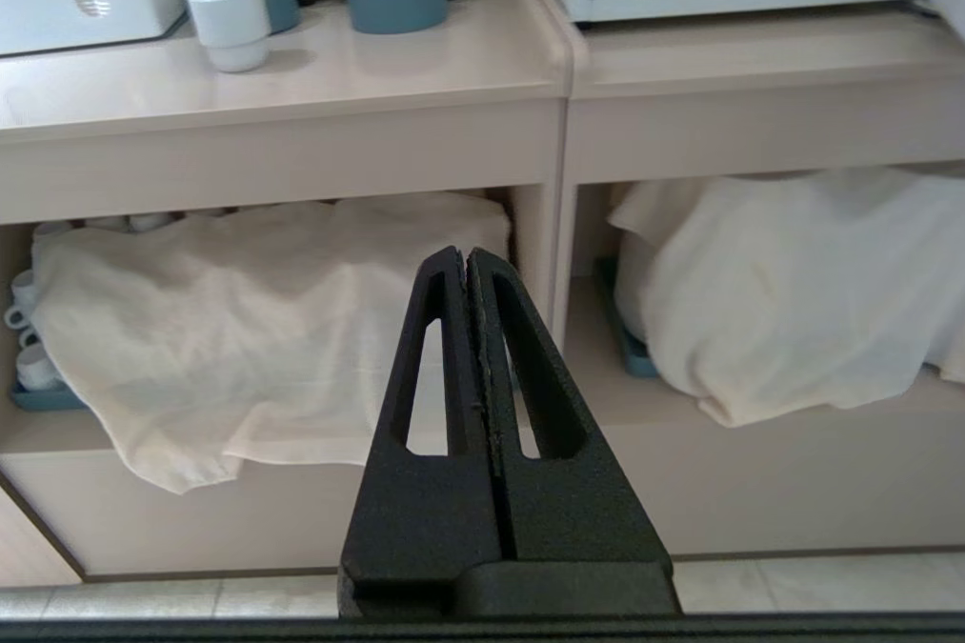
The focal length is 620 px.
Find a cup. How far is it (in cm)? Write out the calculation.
Position in the image: (227, 6)
Opposite edges: (197, 33), (268, 20)
Size in the image = sqrt((268 - 197)^2 + (33 - 20)^2) = 72 px
Actual size: about 7.2 cm
Distance = focal length * actual size / size in the image = 620 * 7.2 / 72 = 62.0 cm
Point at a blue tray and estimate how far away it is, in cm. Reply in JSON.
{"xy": [637, 363], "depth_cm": 91.3}
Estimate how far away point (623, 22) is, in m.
0.657
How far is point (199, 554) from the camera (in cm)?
108.5
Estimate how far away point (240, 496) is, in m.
0.968
